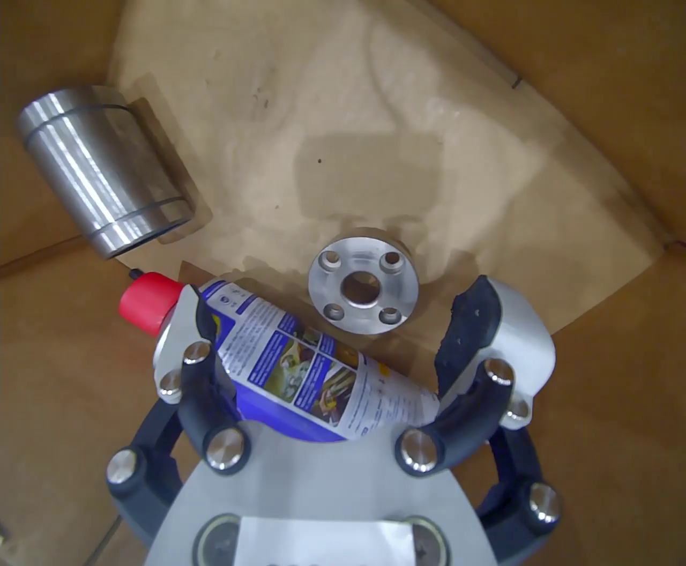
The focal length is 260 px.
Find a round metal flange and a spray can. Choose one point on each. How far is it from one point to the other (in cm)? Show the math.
Round metal flange: pixel (363, 283), depth: about 14.4 cm
Spray can: pixel (301, 382), depth: about 12.8 cm
Gap across the image: about 5.8 cm
Depth gap = 14.4 - 12.8 = 1.6 cm
Total distance = sqrt(gap across the image^2 + depth gap^2) = sqrt(5.8^2 + 1.6^2) = 6.0 cm
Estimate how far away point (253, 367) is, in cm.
12.5
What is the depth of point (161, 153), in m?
0.139
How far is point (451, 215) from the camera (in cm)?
12.3
